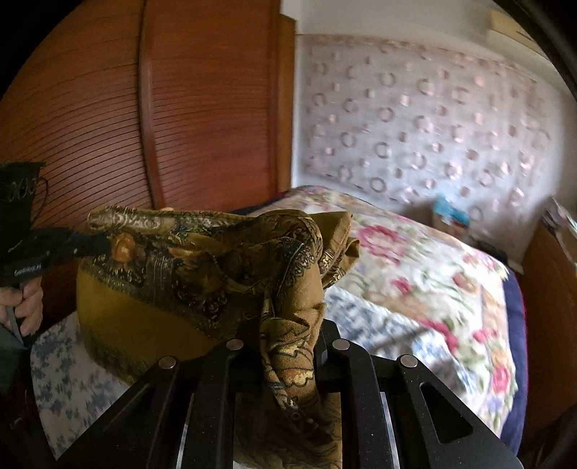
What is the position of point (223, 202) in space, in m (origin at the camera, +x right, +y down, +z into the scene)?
(-0.301, -0.211, 1.014)

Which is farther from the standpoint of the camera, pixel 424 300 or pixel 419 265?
pixel 419 265

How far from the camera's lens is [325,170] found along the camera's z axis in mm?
2044

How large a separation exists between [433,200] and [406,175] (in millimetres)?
309

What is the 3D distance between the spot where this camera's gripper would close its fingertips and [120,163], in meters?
0.795

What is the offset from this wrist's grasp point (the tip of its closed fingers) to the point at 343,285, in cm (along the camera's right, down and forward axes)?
(19.5, 9.5, 60.9)

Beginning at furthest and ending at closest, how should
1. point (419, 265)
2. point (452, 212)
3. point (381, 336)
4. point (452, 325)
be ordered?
point (452, 212)
point (419, 265)
point (452, 325)
point (381, 336)

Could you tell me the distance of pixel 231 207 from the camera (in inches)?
42.12

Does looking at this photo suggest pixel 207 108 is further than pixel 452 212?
No

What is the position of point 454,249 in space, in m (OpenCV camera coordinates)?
(0.884, 0.012, 0.932)

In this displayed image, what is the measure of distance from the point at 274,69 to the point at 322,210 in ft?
2.685

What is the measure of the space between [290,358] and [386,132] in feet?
6.342

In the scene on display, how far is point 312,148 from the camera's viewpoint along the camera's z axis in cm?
200.1

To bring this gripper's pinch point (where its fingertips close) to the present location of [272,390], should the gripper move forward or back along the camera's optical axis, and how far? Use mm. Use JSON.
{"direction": "back", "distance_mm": 61}

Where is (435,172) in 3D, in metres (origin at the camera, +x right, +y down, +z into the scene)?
(1.200, -0.595, 1.436)

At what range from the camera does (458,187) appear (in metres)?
1.356

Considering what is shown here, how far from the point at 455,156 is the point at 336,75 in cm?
120.5

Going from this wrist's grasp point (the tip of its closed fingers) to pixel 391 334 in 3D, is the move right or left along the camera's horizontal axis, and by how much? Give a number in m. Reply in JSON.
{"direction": "right", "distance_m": 0.265}

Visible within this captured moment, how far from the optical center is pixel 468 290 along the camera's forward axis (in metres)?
0.699

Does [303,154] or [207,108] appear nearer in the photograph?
[207,108]

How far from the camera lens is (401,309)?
645 mm

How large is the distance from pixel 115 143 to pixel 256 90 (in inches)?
27.15

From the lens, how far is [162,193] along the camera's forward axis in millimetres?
742

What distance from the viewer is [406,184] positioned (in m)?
1.634

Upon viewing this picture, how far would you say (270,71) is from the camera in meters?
0.875

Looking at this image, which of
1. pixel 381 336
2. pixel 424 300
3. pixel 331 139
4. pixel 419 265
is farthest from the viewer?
pixel 331 139

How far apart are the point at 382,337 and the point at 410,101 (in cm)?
173.2
